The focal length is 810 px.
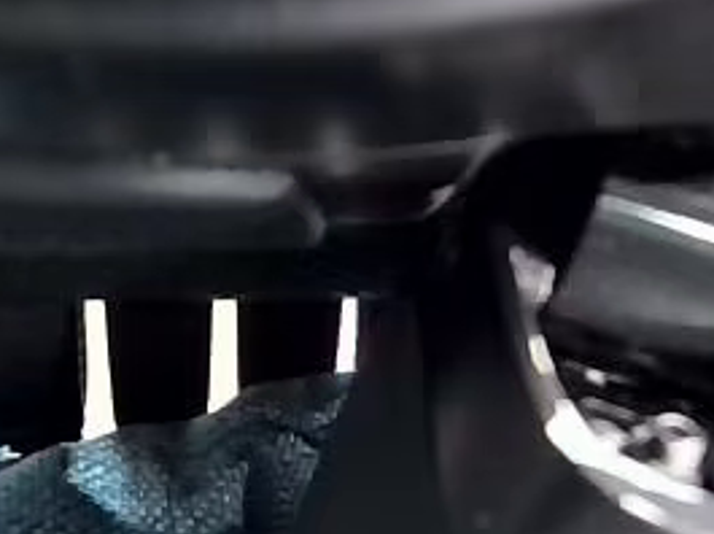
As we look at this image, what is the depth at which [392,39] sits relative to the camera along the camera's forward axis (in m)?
0.053

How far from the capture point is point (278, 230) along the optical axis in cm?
6.9

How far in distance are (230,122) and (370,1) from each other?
1.2cm

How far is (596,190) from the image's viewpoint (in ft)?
0.216

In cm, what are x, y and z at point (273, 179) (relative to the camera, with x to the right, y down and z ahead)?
(-0.7, -0.7, 6.4)

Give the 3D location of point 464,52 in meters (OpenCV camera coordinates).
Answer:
(0.006, -0.013, 0.055)

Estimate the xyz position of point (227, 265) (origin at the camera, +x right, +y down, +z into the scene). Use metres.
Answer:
(-0.013, 0.000, 0.080)

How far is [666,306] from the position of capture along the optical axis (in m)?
0.067

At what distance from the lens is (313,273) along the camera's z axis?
81 mm

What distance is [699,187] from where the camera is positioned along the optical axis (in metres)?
0.067

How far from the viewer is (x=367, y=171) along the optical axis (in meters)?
0.065

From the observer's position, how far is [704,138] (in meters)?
0.068

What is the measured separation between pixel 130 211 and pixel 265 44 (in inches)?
0.76

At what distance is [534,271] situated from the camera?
0.068 metres
